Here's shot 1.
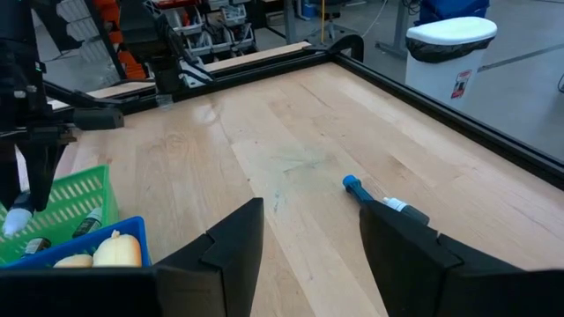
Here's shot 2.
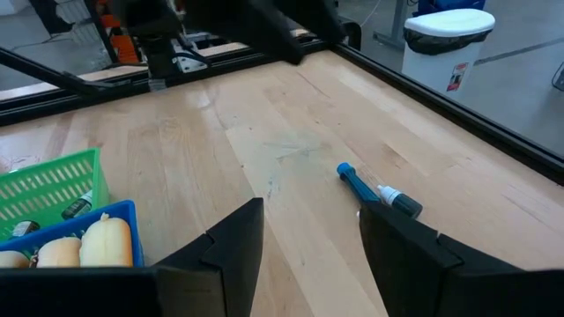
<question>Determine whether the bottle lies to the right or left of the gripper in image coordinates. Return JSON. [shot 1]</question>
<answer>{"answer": "left"}</answer>
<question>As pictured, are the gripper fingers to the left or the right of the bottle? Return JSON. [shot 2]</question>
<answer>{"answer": "right"}</answer>
